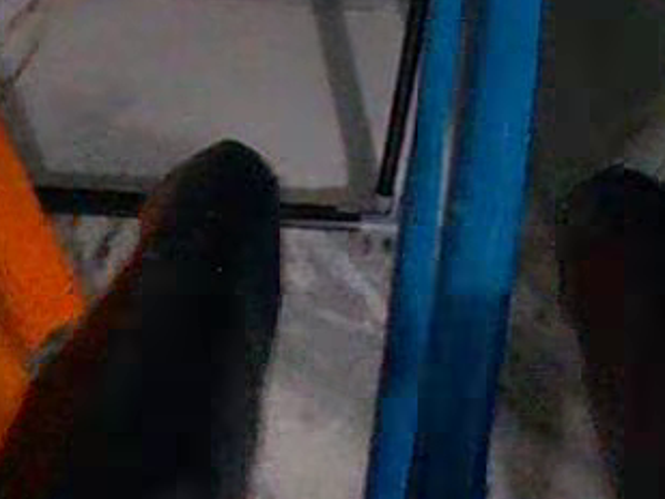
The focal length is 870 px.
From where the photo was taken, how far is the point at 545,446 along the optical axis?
763 millimetres

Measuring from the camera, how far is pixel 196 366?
0.071m

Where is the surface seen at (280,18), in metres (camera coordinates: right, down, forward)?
(-0.054, -0.247, 0.902)

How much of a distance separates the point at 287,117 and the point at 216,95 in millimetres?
73

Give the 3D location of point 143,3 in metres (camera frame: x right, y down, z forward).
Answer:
(-0.195, -0.256, 0.881)

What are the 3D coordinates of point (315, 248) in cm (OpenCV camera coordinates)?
(-1.5, -0.3, 81.6)

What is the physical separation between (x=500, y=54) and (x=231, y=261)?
1.26 inches

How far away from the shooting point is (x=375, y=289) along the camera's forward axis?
0.806 m

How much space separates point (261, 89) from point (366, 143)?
0.120 metres

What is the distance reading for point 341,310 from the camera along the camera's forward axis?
79.2cm

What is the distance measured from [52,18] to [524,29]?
0.862 metres

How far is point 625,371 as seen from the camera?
0.263ft

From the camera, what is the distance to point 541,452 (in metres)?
0.760

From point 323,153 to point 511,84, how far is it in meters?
0.768

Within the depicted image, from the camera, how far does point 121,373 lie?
67mm

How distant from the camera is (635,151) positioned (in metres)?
0.532

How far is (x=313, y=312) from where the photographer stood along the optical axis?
787 mm
